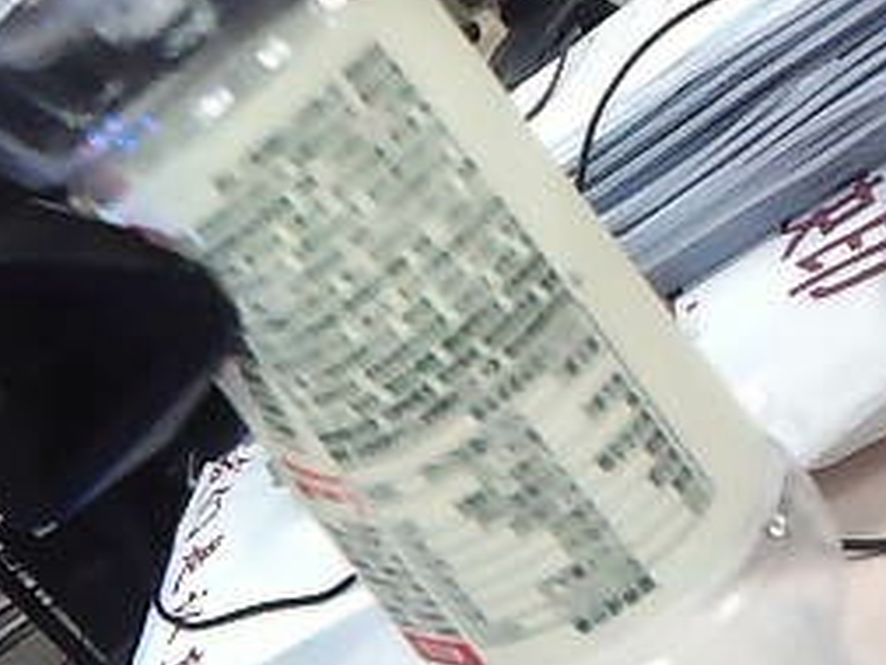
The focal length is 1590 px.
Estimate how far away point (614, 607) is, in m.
0.20
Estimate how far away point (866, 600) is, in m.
0.36
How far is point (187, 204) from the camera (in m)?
0.18
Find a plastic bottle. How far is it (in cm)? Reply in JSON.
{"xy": [246, 89], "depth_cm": 17.5}
